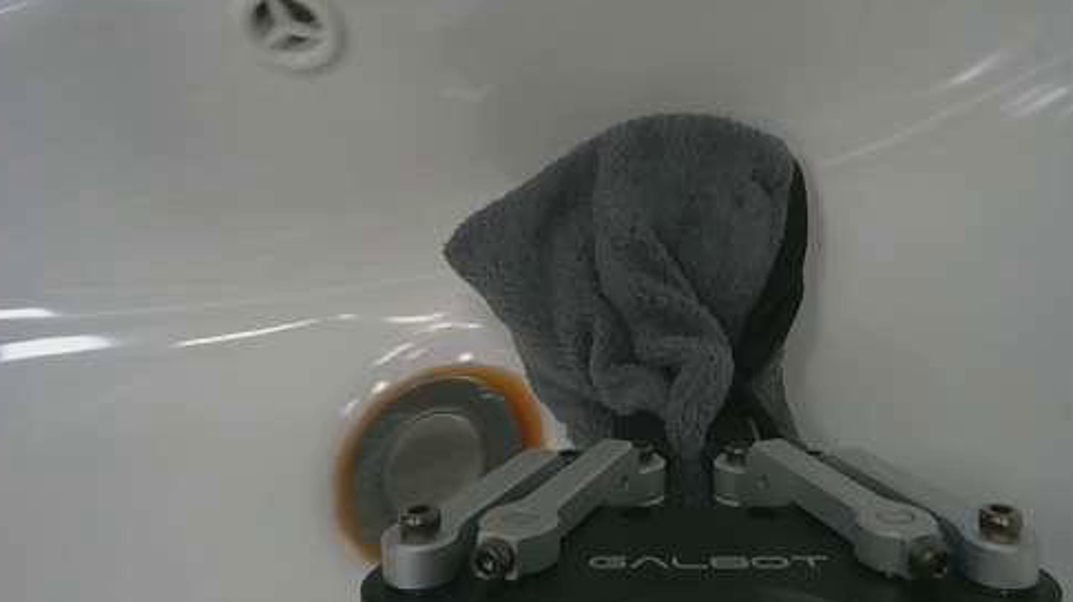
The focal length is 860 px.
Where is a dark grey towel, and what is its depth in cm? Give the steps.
Pixel: (624, 264)
Edge pixels: (554, 413), (659, 117)
Apparent size = √((659 - 554)² + (413 - 117)²) = 314 px
Real size ≈ 7.9 cm
Depth = focal length · real size / apparent size = 860 · 7.9 / 314 = 21.6 cm
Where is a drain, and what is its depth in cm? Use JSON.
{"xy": [284, 21], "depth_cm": 22.2}
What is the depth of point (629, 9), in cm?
21.3
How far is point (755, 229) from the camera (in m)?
0.215
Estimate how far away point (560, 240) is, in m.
0.218
